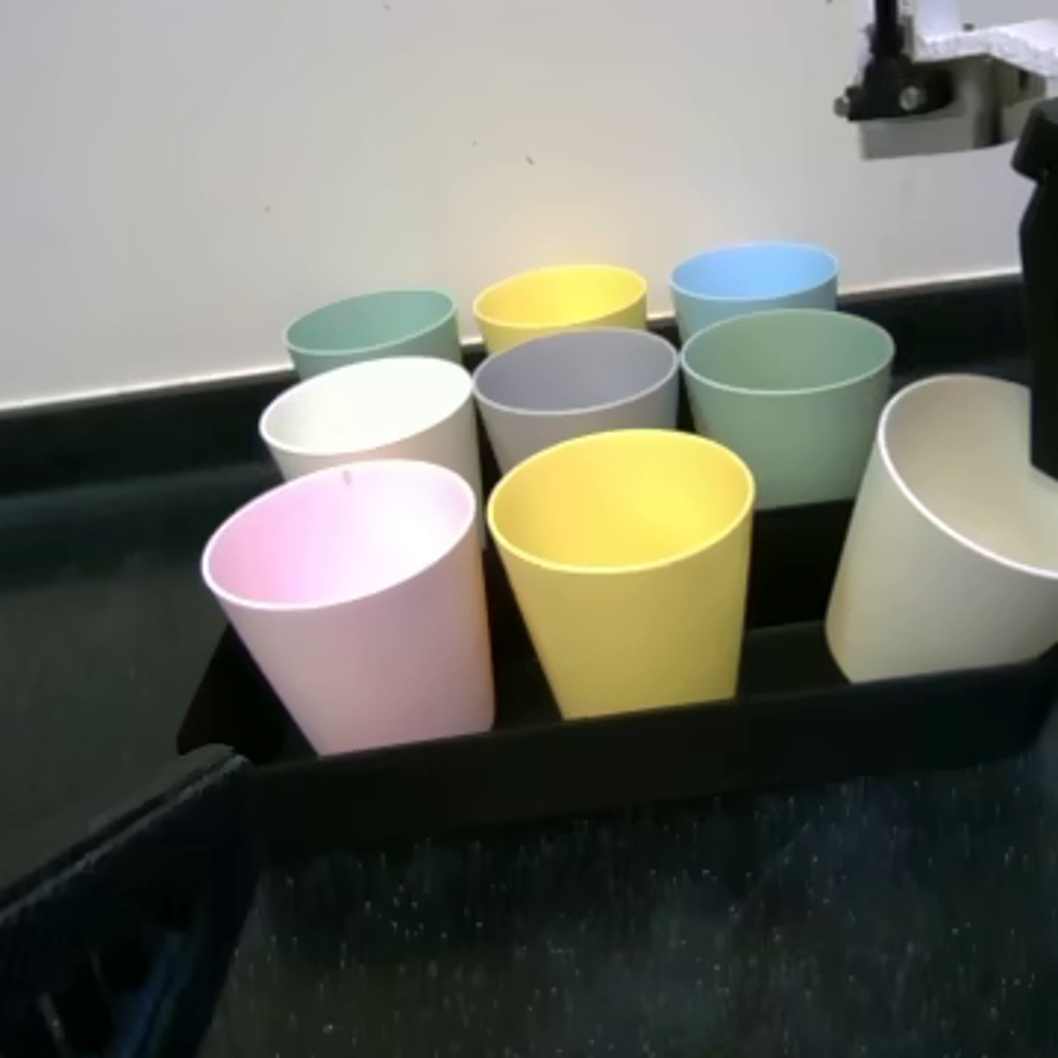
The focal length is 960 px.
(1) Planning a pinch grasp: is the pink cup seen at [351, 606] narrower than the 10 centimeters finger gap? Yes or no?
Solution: yes
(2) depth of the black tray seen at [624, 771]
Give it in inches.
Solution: roughly 10.5 inches
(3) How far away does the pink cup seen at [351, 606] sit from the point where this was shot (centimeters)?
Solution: roughly 23.4 centimeters
